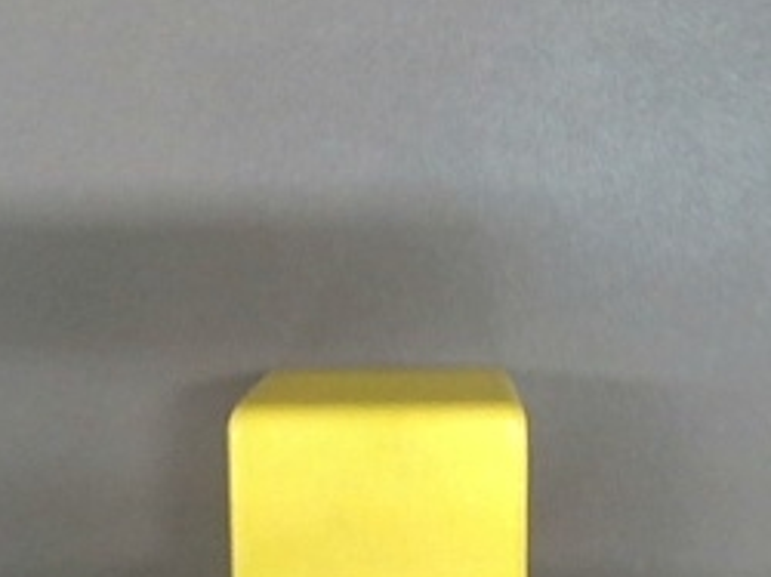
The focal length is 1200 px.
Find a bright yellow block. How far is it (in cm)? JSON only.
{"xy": [377, 482], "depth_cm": 19.3}
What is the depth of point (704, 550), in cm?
24.6
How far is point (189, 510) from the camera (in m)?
0.247
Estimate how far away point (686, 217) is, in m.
0.239
